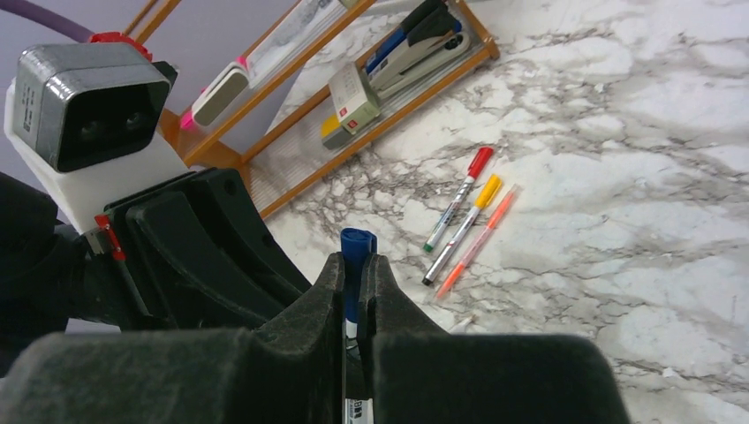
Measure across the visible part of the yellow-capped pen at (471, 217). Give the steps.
True size ≈ 14.2 cm
Endpoints: (427, 284), (498, 177)
Apparent size = √((498 - 427)² + (284 - 177)²) = 128 px
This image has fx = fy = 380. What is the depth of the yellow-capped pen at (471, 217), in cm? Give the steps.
Distance from the camera = focal length · true size / apparent size = 380 · 14.2 / 128 = 42.2 cm
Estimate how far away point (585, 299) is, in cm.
33.4
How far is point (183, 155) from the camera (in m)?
0.59
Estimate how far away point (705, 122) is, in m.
0.33
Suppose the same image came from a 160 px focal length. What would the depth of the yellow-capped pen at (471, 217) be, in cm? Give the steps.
Distance from the camera = focal length · true size / apparent size = 160 · 14.2 / 128 = 17.8 cm
